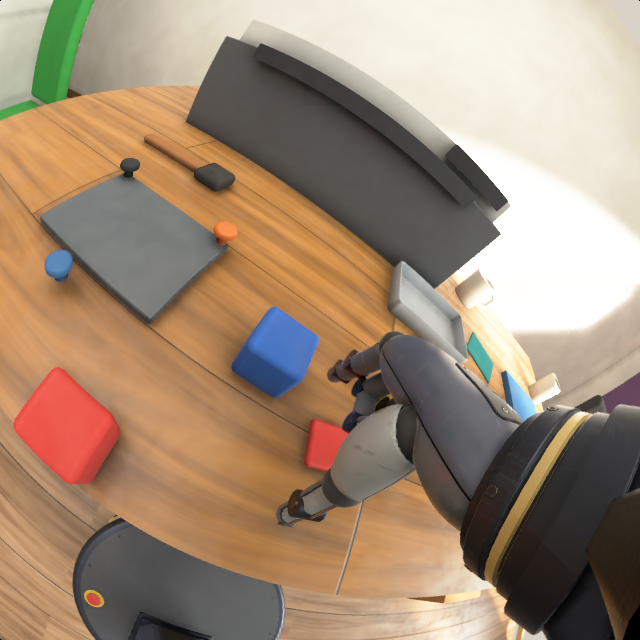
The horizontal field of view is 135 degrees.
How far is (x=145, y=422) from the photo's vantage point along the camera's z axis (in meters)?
0.155

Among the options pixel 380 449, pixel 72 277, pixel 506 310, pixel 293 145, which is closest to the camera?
pixel 380 449

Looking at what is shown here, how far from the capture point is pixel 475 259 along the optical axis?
1468mm

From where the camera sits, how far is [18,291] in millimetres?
125

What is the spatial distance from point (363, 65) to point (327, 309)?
1.436 meters

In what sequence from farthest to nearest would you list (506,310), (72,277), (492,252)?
1. (506,310)
2. (492,252)
3. (72,277)

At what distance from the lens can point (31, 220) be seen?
151 millimetres

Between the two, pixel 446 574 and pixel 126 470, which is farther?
pixel 446 574

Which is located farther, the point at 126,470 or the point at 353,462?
the point at 126,470

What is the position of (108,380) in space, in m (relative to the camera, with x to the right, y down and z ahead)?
(-0.153, 0.044, 0.153)

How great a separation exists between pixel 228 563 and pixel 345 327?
27.5 centimetres

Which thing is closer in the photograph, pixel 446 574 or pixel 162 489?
pixel 162 489

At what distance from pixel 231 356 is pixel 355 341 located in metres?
0.157

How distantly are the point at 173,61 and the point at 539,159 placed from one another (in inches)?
91.40

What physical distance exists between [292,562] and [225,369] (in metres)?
0.169

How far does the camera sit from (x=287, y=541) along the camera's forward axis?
0.522 feet

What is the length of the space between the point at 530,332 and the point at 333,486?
221.1 centimetres

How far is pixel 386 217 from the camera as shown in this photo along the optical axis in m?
0.450

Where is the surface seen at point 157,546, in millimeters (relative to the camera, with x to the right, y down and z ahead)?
(-361, 503, 377)

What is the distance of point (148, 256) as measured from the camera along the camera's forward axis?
0.212 meters

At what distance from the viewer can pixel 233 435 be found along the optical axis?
0.189 metres

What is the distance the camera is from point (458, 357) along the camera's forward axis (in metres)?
0.420

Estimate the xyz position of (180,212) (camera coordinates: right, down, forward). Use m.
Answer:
(-0.156, -0.120, 0.261)
